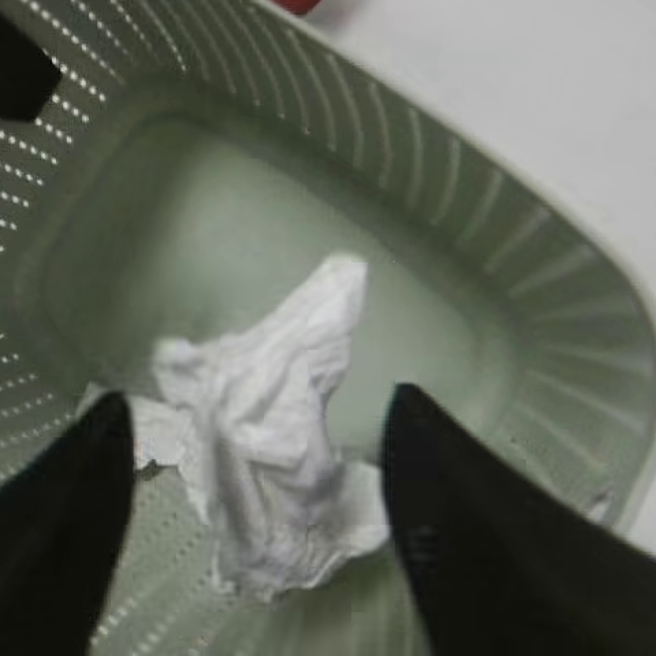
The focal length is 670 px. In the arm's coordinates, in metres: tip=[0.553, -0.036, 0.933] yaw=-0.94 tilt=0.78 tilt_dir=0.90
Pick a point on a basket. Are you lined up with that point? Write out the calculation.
Basket: pixel (211, 151)
Going straight down, the gripper lands at: (351, 484)
Error right in the picture ≈ -0.059 m
Error up in the picture ≈ 0.157 m
Picture right, in the arm's axes = (cos(yaw), sin(yaw)) = (cos(-0.94), sin(-0.94)) = (0.590, -0.808)
Picture up, in the arm's axes = (-sin(yaw), cos(yaw)) = (0.808, 0.590)
Move = error right · picture right + error up · picture up = -0.059 · (0.590, -0.808) + 0.157 · (0.808, 0.590) = (0.092, 0.140) m
Goal = tip + move = (0.553, -0.036) + (0.092, 0.140) = (0.645, 0.104) m
Length of the move = √(0.092² + 0.140²) = 0.168 m
Lined up (within 0.02 m)? 0.168 ≥ 0.02, so no
